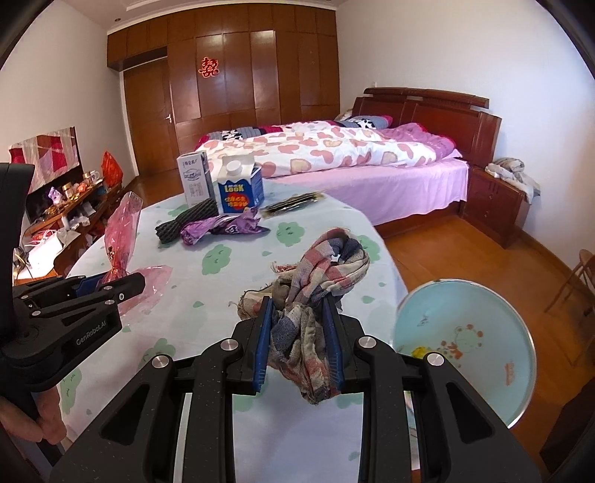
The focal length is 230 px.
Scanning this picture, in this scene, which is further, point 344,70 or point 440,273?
point 344,70

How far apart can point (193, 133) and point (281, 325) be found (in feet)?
11.506

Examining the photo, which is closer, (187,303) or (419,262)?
(187,303)

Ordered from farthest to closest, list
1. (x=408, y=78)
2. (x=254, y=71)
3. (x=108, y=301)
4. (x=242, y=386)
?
(x=254, y=71) → (x=408, y=78) → (x=108, y=301) → (x=242, y=386)

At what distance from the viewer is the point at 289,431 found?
127mm

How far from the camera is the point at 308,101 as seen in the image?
3155 mm

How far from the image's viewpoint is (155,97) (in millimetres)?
2592

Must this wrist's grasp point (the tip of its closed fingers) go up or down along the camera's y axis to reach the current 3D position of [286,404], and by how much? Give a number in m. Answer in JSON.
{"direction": "down", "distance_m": 0.087}

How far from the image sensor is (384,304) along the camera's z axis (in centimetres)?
22.4

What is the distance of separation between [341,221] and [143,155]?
13.161 feet

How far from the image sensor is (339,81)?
310.2 centimetres

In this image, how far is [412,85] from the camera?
1.899m

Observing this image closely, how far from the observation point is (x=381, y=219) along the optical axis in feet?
4.183

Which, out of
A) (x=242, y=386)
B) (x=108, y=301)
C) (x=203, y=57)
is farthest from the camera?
(x=203, y=57)

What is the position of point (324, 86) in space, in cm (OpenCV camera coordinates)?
(49.0, -256.5, 307.9)

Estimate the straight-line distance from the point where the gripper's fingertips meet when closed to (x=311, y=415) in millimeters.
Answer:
95

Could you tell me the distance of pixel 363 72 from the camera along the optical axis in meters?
2.535

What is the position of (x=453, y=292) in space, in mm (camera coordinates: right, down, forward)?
(225, 68, 263)

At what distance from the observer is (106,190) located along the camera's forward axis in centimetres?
146.1

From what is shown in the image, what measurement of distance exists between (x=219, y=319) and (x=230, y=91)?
3444 mm

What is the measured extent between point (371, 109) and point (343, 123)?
31.42 inches

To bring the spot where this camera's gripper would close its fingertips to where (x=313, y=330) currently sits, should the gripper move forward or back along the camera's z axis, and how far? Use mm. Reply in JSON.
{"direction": "back", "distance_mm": 23}

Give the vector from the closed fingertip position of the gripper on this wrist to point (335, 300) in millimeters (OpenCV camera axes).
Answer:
(22, -5, -6)

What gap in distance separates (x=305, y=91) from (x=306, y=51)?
0.724 m

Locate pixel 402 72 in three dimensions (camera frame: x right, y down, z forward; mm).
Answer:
(1280, -2037, 1934)

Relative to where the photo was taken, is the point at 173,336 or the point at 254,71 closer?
the point at 173,336

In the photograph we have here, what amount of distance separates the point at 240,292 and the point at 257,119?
3.418 metres
